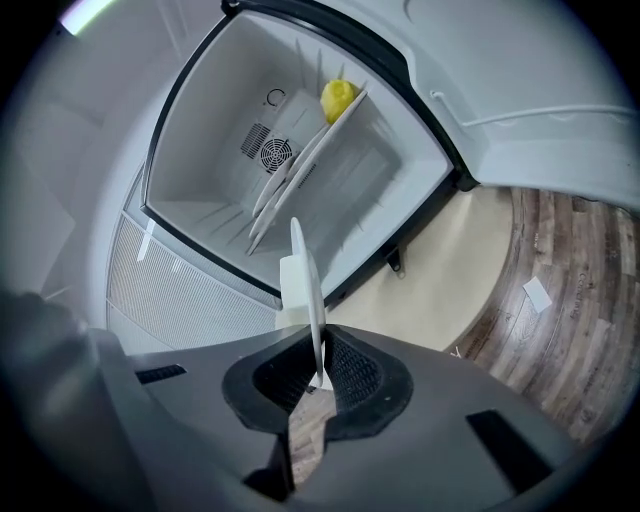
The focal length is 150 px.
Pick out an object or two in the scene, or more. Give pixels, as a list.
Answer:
- plate [315, 292]

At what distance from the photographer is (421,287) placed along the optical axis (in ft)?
0.64

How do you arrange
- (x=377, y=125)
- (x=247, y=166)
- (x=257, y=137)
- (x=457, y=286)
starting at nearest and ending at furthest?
1. (x=457, y=286)
2. (x=377, y=125)
3. (x=257, y=137)
4. (x=247, y=166)

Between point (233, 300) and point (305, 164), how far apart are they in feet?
4.67

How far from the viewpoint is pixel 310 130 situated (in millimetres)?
311

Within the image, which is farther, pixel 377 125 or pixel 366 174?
pixel 366 174

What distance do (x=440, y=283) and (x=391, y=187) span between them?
22.0 cm

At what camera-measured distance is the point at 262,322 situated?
1.36 meters

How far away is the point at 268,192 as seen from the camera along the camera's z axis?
24.8 centimetres

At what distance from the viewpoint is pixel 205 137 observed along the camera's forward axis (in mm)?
229

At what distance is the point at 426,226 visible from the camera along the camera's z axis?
237 millimetres

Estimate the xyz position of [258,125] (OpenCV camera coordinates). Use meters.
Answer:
(-0.158, -0.320, 0.300)

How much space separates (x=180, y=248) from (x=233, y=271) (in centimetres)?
133.3

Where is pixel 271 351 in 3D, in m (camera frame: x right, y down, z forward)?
(-0.026, 0.052, 0.069)

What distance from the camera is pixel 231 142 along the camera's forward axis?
307mm

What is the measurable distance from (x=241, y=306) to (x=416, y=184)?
1530mm

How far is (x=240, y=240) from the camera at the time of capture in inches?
12.07

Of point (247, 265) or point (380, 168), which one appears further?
point (380, 168)
